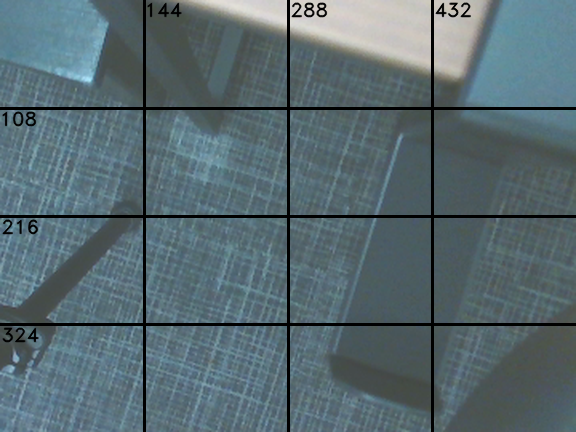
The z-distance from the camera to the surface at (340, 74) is 1.00 m.
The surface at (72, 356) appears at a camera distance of 0.99 m.
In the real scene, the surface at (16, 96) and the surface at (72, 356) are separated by 0.28 m, point to point.
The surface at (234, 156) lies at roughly 1.00 m from the camera.
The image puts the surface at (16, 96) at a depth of 0.99 m.
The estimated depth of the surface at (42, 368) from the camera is 0.99 m.
